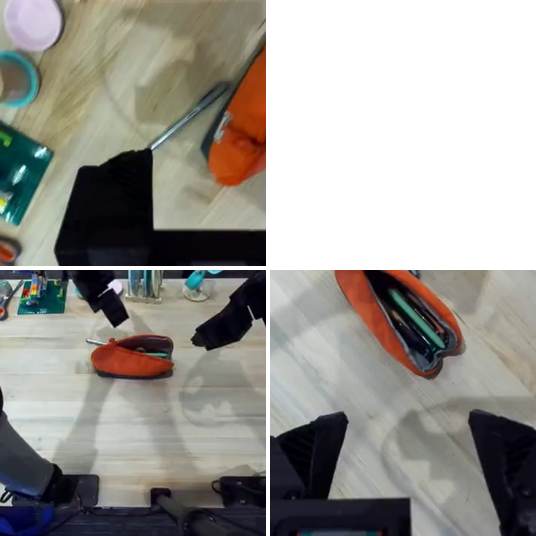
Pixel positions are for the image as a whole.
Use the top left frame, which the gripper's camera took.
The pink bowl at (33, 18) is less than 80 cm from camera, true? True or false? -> true
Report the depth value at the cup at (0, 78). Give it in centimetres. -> Around 33.8 cm.
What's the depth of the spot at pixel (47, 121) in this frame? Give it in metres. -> Somewhere near 0.416 m.
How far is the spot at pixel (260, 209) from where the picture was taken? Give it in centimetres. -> Roughly 37.8 cm.
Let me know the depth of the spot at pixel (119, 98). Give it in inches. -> About 15.0 in from the camera.
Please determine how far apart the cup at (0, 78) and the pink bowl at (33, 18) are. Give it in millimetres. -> Somewhere around 96 mm.
